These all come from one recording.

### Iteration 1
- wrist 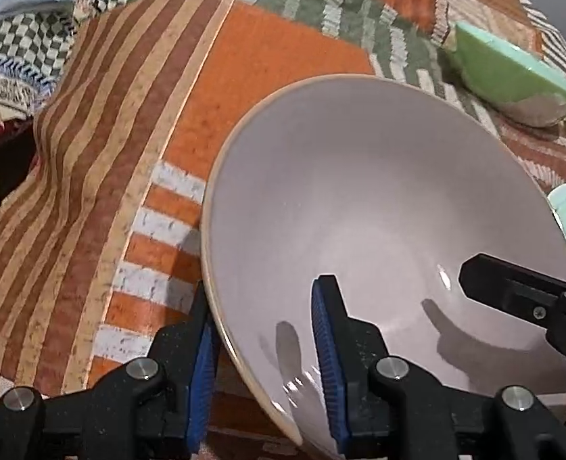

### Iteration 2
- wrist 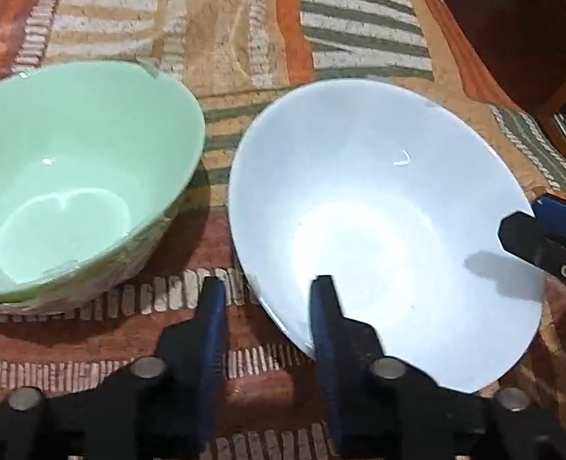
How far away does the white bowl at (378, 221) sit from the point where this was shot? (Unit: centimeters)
20.6 cm

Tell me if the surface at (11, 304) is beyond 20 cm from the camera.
Nope

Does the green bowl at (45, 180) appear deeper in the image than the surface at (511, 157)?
Nope

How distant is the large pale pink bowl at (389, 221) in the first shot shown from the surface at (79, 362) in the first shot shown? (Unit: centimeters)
14.0 cm

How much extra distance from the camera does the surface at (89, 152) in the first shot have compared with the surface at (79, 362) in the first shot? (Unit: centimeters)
5.6 cm

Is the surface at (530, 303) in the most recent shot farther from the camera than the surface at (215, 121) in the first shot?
Nope

